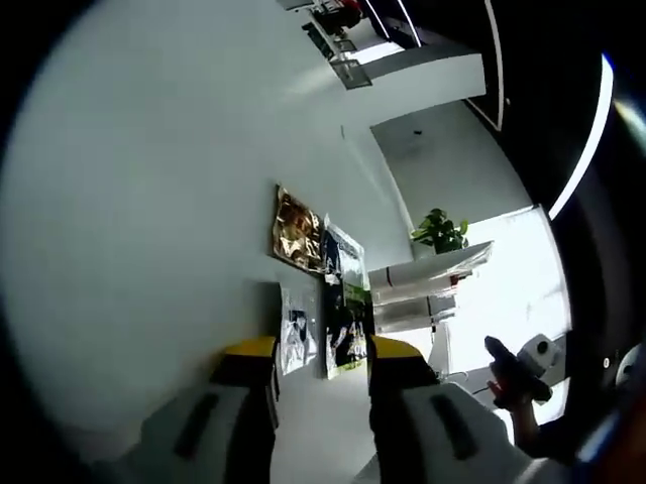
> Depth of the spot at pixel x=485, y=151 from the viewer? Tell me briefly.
Around 2.32 m.
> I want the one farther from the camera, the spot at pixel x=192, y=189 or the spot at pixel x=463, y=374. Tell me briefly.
The spot at pixel x=463, y=374 is more distant.
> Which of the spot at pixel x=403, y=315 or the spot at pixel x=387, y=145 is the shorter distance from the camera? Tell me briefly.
The spot at pixel x=403, y=315 is in front.
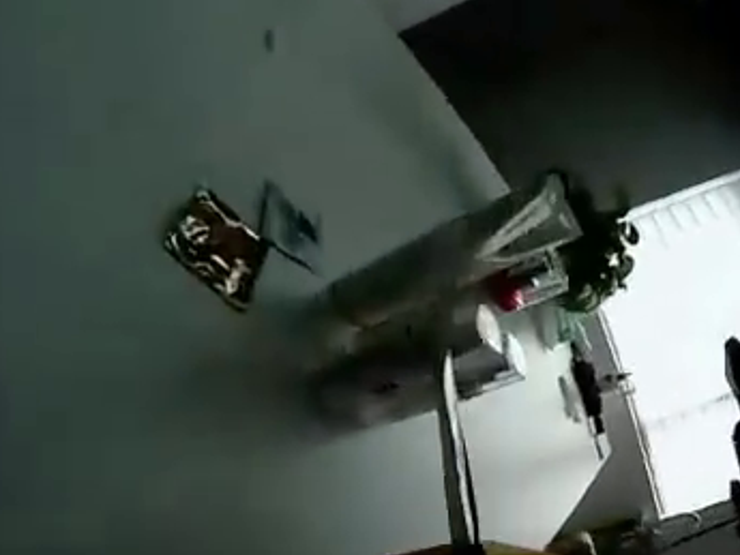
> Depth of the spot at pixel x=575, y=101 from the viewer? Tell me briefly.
Around 2.65 m.
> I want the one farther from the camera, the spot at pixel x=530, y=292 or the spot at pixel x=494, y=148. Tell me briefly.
The spot at pixel x=494, y=148 is more distant.
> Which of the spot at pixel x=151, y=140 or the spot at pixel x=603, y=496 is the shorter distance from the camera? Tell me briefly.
The spot at pixel x=151, y=140 is in front.
